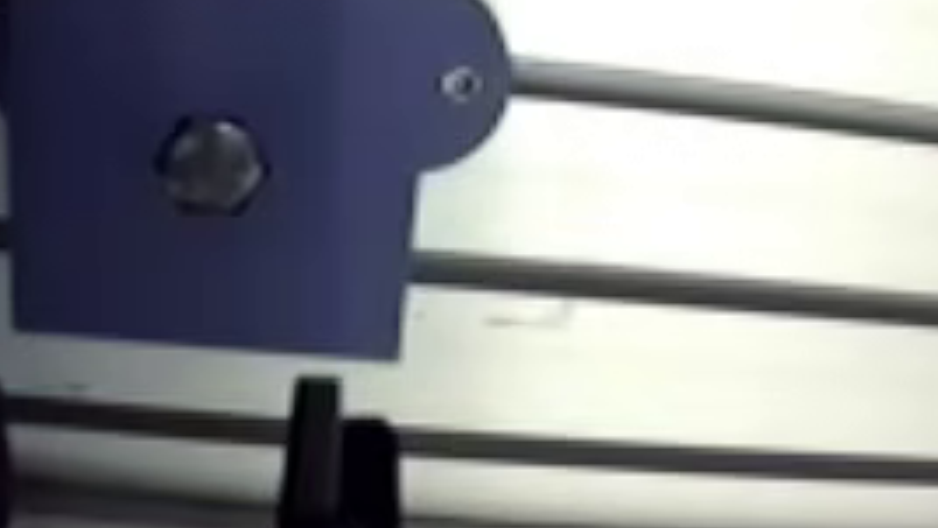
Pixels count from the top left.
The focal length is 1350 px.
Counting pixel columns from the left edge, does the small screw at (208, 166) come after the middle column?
No

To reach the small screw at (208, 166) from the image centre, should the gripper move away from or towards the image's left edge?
Towards

